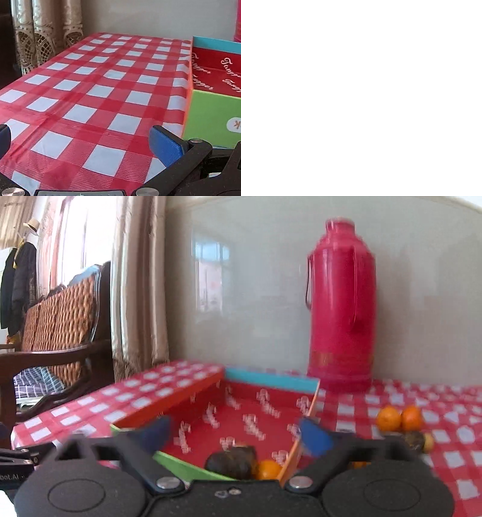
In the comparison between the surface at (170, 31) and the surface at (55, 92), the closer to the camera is the surface at (55, 92).
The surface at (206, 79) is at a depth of 336 millimetres.
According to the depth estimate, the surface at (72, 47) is 477 millimetres from the camera.
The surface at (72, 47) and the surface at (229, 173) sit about 448 millimetres from each other.
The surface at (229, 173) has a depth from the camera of 74 millimetres.
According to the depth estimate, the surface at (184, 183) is 75 millimetres from the camera.
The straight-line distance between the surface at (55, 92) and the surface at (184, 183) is 247 millimetres.
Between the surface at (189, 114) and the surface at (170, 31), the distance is 451 millimetres.
